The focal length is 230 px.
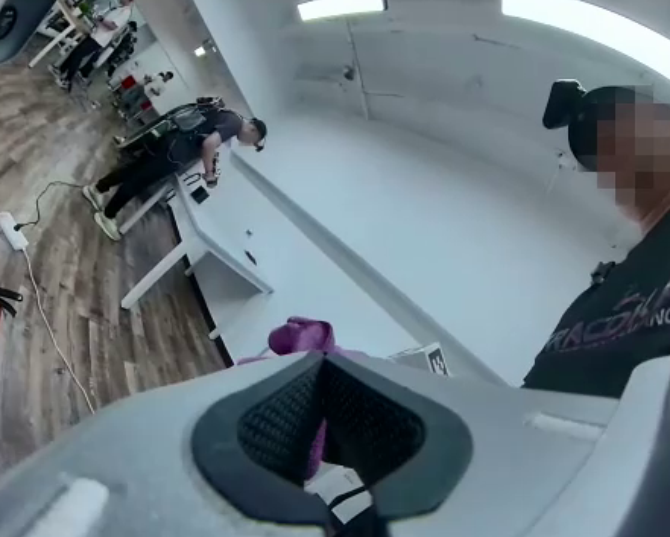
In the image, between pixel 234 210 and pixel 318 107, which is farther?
pixel 318 107

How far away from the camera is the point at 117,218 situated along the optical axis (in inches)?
64.11

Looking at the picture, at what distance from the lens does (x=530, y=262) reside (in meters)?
1.434

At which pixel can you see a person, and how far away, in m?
(172, 154), 1.442 m

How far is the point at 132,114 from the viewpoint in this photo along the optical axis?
12.156 feet

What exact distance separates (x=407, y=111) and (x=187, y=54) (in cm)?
541.7

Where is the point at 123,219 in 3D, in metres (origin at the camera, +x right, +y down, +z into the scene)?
(-2.073, -0.428, 1.714)

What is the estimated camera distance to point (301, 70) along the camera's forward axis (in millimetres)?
2941

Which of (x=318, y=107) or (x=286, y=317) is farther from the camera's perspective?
(x=318, y=107)

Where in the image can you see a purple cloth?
(304, 338)

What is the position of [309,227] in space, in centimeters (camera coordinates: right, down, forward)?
(-25.5, -40.6, 223.8)

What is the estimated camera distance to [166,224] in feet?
9.137

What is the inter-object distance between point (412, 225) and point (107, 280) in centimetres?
227.2

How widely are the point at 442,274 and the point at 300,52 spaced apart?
12.428 feet

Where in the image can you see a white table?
(216, 259)

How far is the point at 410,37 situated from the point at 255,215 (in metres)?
2.564

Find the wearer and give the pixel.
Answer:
(637,297)

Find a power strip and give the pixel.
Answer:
[12,230]

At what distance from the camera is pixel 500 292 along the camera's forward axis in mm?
1424

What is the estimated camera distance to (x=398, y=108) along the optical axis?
2.318 metres

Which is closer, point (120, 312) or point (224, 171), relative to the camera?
point (120, 312)

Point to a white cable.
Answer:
(56, 346)

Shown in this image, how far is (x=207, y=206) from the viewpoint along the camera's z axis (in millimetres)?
2873
